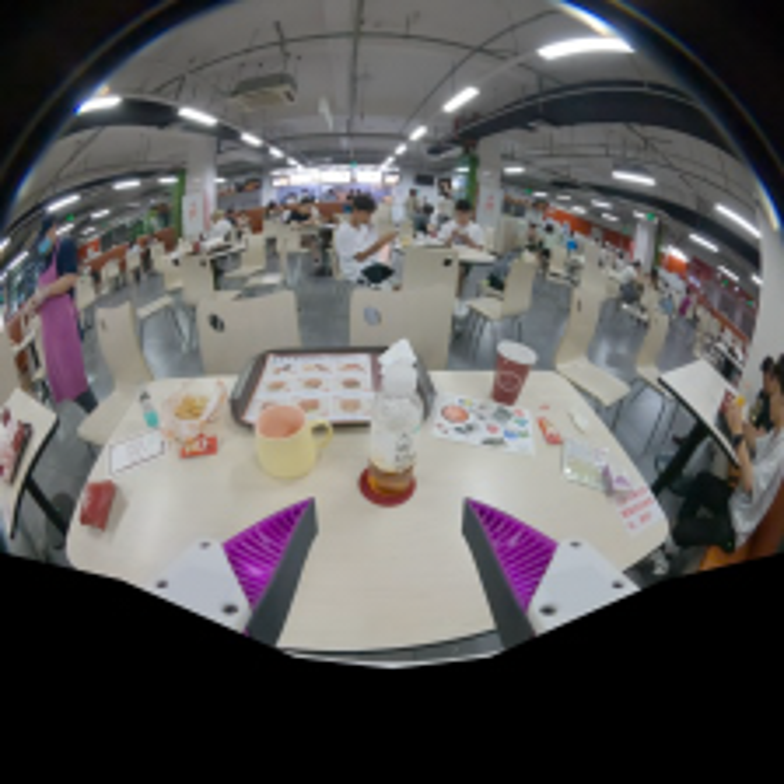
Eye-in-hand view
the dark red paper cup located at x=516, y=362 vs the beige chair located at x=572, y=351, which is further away the beige chair
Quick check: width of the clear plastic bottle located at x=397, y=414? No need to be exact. 2 inches
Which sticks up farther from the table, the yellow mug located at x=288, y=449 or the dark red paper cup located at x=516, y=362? the dark red paper cup
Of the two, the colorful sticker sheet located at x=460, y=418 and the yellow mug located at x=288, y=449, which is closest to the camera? the yellow mug
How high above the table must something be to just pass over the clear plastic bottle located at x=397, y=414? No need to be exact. 8 inches
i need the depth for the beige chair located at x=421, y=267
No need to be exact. 72 inches
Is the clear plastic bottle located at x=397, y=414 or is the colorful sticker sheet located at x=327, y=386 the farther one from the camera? the colorful sticker sheet
